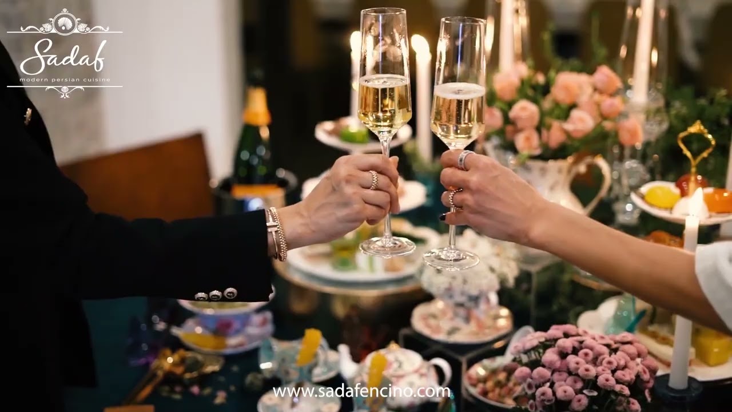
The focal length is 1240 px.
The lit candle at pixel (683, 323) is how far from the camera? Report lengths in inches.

55.6 inches

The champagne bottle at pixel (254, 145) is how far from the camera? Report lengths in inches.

78.7 inches

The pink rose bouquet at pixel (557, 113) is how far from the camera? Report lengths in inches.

65.5 inches

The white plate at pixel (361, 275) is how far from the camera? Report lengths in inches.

66.9 inches

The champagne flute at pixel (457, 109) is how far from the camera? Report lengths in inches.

53.1 inches

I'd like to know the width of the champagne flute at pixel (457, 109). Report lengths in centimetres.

5.3 centimetres

